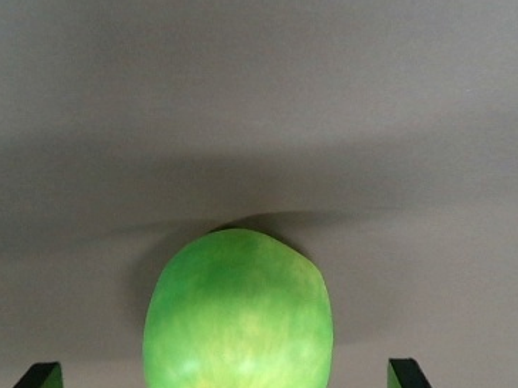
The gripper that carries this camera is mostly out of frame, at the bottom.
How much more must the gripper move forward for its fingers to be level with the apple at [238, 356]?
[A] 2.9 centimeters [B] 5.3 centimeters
A

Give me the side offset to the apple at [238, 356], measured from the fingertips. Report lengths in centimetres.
0.3 centimeters right

